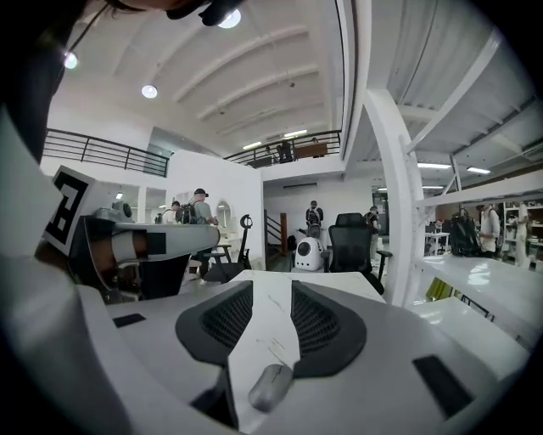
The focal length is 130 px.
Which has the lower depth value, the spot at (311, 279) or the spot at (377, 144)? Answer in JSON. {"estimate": "spot at (311, 279)"}
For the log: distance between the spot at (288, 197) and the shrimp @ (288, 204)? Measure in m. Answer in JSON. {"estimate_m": null}
